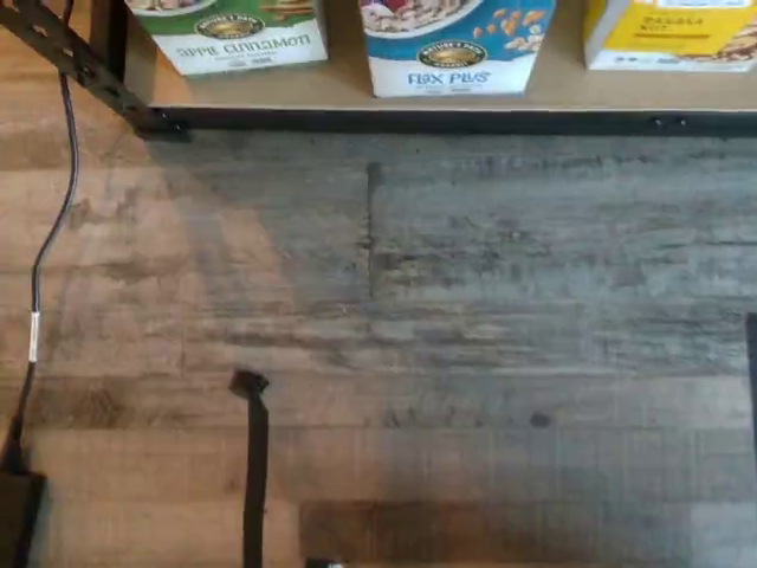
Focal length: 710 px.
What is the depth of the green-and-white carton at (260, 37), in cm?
52.6
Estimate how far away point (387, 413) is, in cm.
66.0
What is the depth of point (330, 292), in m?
0.67
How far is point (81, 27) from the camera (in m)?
0.64
